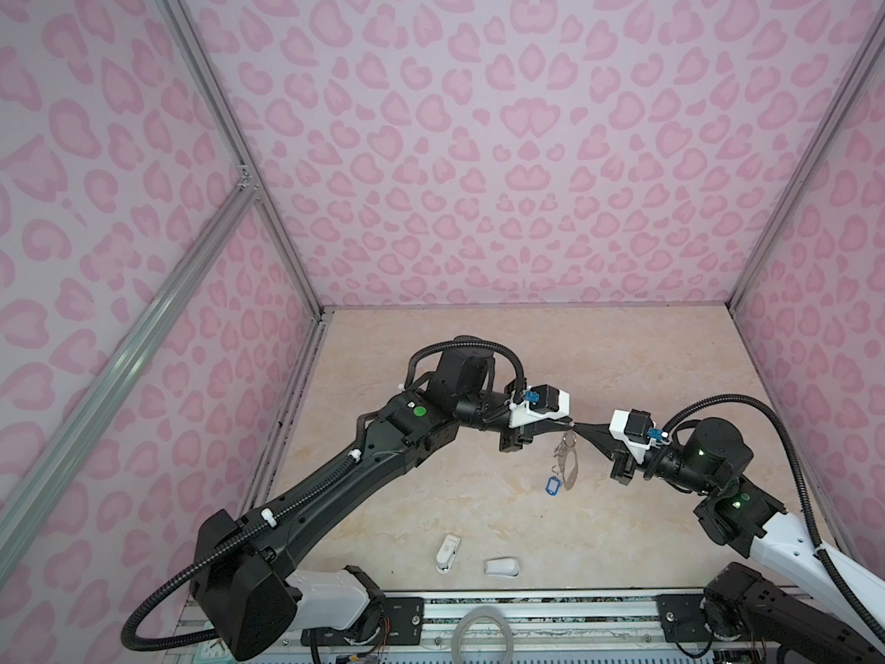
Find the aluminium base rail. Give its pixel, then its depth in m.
(576, 630), 0.743 m
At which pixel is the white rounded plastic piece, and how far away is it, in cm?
(500, 567), 78.6 cm
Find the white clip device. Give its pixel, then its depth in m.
(446, 555), 0.784 m
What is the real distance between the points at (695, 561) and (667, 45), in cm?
94.7
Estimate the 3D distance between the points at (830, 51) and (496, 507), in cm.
104.6
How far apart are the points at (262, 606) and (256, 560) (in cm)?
4.5
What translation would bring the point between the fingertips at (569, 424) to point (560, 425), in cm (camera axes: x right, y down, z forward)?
-1.6, -0.3, -2.3
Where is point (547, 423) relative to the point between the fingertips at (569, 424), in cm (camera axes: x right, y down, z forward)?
-3.8, -0.9, -4.0
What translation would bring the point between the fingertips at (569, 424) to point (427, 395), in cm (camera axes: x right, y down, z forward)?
-20.1, -5.3, -8.0
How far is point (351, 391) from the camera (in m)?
1.058
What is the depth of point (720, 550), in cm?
82.6
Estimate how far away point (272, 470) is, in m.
0.951
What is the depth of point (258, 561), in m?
0.397
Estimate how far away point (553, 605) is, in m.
0.776
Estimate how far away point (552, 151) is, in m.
0.936
